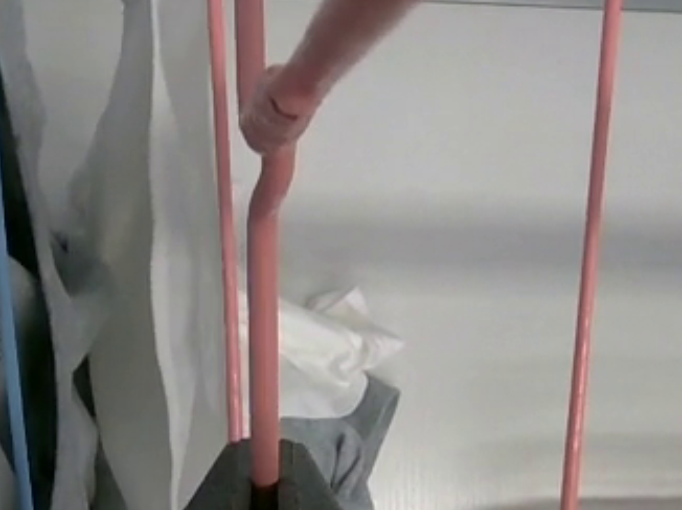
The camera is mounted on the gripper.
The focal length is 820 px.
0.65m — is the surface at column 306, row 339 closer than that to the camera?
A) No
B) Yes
B
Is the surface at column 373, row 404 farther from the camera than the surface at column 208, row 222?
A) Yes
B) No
A
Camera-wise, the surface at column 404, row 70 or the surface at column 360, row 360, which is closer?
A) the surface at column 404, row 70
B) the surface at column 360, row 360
B
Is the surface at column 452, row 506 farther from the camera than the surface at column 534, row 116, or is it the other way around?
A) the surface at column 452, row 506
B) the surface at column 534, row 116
B
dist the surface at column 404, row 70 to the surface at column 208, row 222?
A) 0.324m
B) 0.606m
A
